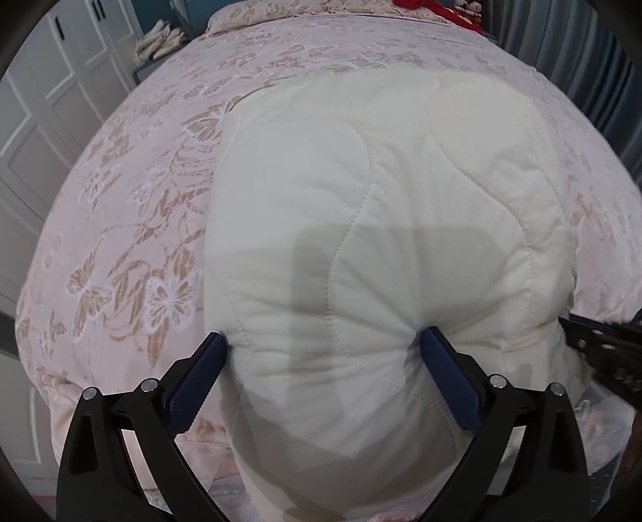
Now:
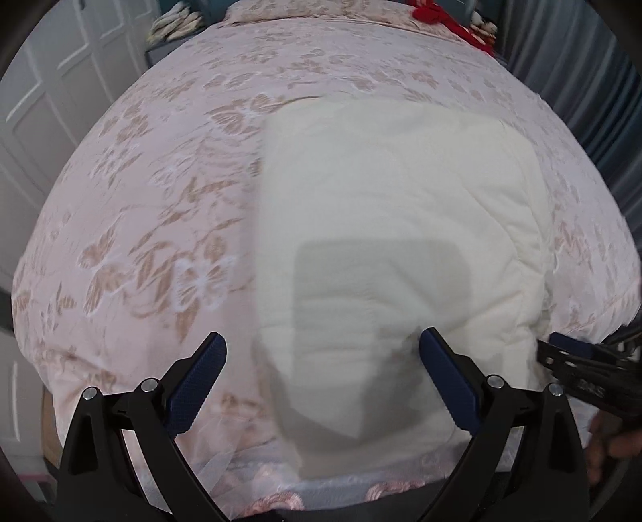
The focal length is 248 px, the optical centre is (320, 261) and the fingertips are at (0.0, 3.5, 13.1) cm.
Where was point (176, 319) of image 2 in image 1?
[148, 341]
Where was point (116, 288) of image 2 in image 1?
[97, 311]
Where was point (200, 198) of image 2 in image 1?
[171, 211]
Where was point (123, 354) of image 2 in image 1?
[105, 378]
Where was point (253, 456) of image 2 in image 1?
[238, 484]
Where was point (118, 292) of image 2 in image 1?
[99, 316]
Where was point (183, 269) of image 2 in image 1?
[154, 287]
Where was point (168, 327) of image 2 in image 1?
[141, 349]
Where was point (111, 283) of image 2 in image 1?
[93, 307]
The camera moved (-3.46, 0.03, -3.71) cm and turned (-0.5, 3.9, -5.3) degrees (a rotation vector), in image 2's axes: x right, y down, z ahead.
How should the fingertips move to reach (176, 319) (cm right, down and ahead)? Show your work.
In image 1: (148, 341)
Lens distortion: too large to triangulate
Depth: about 19.9 cm
Right of the camera: about -13.5 cm
Down from the camera: about 5.4 cm
From the fingertips = (right, down, depth) - fingertips = (-13.5, 5.4, 19.9) - (0.0, 3.5, 13.1) = (-13.5, 1.9, 6.8) cm
Between the fingers? no
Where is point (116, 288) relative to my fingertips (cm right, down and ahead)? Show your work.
In image 1: (97, 311)
Lens distortion: too large to triangulate
Depth: about 20.6 cm
Right of the camera: about -23.0 cm
Down from the camera: about 3.0 cm
From the fingertips = (right, down, depth) - fingertips = (-23.0, 3.0, 20.6) - (0.0, 3.5, 13.1) = (-23.0, -0.5, 7.5) cm
Between the fingers? no
